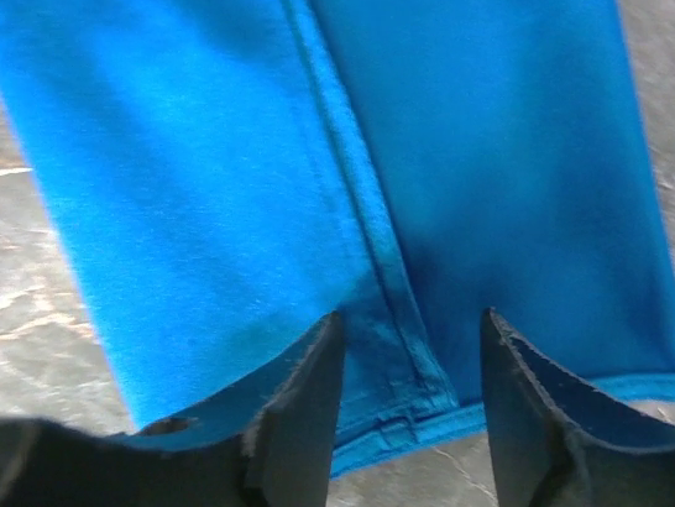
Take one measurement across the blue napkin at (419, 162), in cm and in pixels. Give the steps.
Actual size ≈ 16.2 cm
Edge pixels: (63, 237), (640, 116)
Size in the image = sqrt((640 - 63)^2 + (237 - 116)^2) = 590 px
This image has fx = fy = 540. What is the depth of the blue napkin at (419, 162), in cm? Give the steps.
Distance = focal length * actual size / size in the image = 540 * 16.2 / 590 = 14.8 cm
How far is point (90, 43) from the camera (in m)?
0.133
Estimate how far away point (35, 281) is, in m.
0.143
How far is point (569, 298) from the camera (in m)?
0.158
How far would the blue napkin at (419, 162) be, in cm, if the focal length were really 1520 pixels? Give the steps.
Distance = focal length * actual size / size in the image = 1520 * 16.2 / 590 = 41.7 cm
